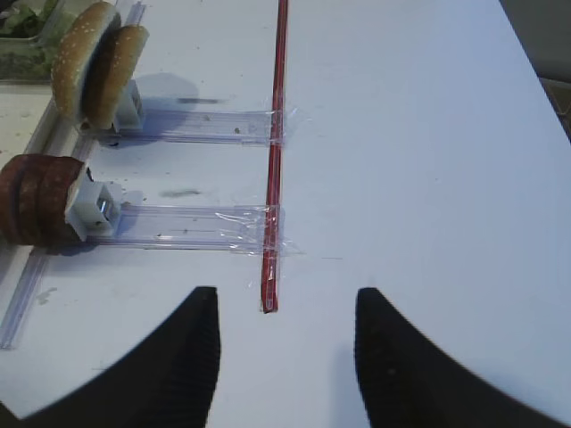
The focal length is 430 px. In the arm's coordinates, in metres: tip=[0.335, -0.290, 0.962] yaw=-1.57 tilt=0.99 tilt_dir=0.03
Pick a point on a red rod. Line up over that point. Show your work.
Red rod: pixel (275, 161)
Spot straight below the gripper: (298, 420)
Gap right in the image ≈ -0.017 m
Gap up in the image ≈ 0.202 m
Image right, in the arm's axes = (cos(yaw), sin(yaw)) = (cos(-1.57), sin(-1.57)) = (0.001, -1.000)
Image up, in the arm's axes = (-sin(yaw), cos(yaw)) = (1.000, 0.001)
Move = gap right · image right + gap up · image up = -0.017 · (0.001, -1.000) + 0.202 · (1.000, 0.001) = (0.202, 0.017) m
New position = tip + move = (0.335, -0.290) + (0.202, 0.017) = (0.537, -0.273) m
Distance to move = √(0.202² + 0.017²) = 0.203 m
Lined up already (within 0.02 m)? 0.203 ≥ 0.02, so no
